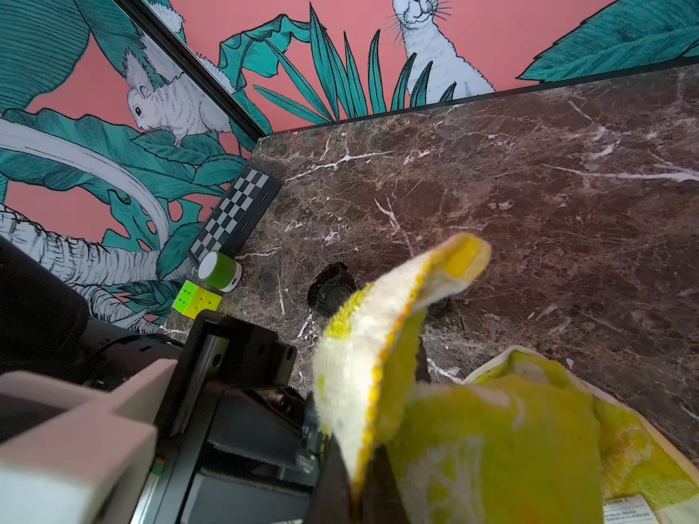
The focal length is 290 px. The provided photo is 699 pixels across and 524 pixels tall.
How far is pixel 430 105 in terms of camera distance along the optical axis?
507 millimetres

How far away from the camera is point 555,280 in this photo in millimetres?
295

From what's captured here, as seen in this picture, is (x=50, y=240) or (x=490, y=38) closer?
(x=490, y=38)

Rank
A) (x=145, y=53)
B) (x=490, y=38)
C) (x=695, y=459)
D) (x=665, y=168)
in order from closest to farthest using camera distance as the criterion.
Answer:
(x=695, y=459) → (x=665, y=168) → (x=490, y=38) → (x=145, y=53)

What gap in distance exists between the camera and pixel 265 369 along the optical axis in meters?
0.160

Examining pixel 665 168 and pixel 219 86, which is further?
pixel 219 86

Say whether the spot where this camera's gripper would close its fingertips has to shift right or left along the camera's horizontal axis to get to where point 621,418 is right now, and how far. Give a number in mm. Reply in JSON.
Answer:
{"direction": "right", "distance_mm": 211}

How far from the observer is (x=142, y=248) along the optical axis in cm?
66.7

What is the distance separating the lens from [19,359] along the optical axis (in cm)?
11.0

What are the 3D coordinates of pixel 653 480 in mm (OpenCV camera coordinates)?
(219, 146, 206)

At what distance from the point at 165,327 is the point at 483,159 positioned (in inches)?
27.62

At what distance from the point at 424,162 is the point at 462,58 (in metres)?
0.151

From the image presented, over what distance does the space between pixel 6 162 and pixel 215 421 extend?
682 millimetres

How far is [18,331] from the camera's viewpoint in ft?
0.359

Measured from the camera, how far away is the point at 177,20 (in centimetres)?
60.7

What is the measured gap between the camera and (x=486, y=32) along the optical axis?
40.2 centimetres

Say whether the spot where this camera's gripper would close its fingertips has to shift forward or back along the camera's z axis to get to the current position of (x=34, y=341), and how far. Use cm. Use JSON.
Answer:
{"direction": "forward", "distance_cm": 2.1}

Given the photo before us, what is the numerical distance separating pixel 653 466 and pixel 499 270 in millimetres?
184

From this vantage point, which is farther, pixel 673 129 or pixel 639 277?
pixel 673 129

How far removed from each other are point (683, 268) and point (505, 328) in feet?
0.484

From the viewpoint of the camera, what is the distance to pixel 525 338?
288 millimetres

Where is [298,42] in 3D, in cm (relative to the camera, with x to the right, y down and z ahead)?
(-9.1, -36.7, 53.6)

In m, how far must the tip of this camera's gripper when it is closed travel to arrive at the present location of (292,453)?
0.035

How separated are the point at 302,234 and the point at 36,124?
1.620 ft

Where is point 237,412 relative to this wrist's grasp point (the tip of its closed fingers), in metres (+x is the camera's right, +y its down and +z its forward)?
(-0.047, 0.004, 0.023)

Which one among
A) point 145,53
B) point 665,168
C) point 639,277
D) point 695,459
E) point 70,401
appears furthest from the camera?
point 145,53

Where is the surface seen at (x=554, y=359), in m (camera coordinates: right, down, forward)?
(0.189, 0.084, 0.268)
